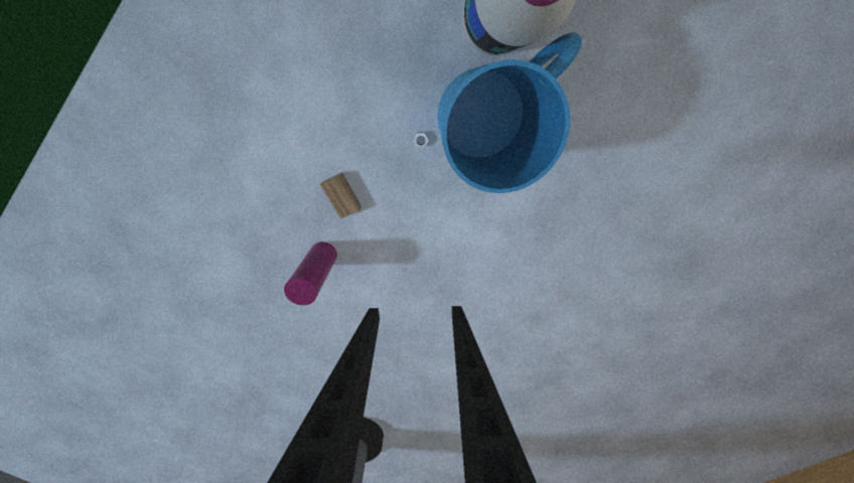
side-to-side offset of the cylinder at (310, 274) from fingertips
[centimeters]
10.4 left
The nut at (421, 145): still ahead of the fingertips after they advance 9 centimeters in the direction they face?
Yes.
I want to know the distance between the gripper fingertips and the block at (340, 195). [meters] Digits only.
0.211
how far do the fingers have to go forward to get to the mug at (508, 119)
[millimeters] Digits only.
206
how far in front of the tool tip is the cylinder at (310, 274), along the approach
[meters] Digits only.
0.142
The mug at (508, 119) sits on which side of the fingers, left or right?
right
